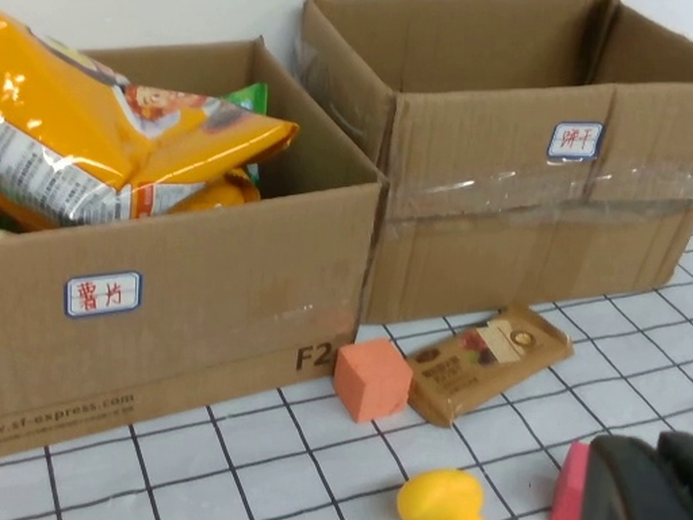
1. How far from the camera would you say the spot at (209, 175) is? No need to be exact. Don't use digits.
thirty-nine centimetres
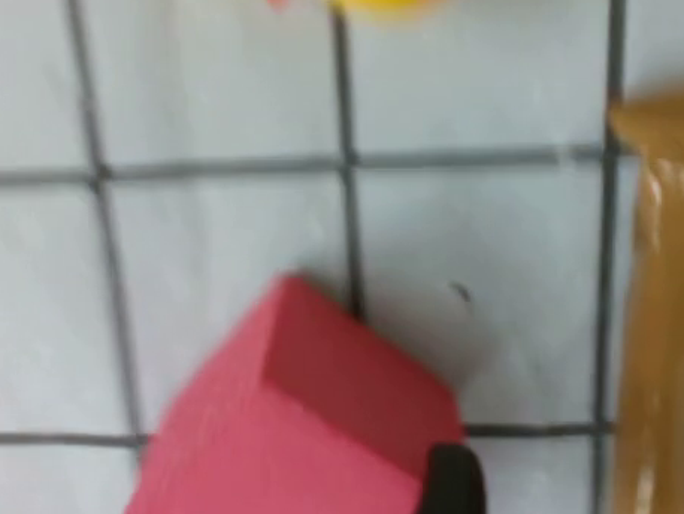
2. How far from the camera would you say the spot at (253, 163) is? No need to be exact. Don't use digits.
fifteen centimetres
